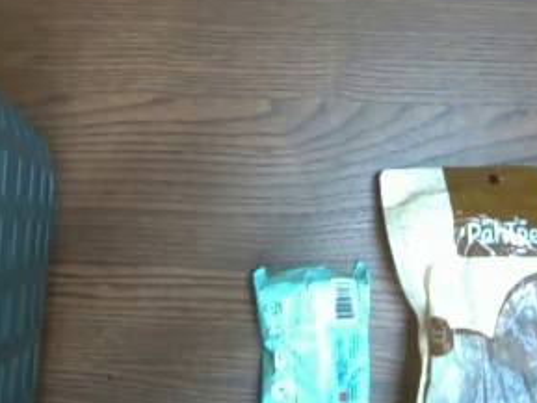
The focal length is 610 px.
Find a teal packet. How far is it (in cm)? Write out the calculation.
Location: (313, 301)
Edges: (262, 366), (368, 362)
Size in pixels = sqrt((368 - 262)**2 + (366 - 362)**2) = 106 px
True size ~ 6.8 cm
Depth = focal length * true size / size in pixels = 610 * 6.8 / 106 = 39.1 cm
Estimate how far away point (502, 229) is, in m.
0.391
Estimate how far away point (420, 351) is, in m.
0.381
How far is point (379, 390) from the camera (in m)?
0.403
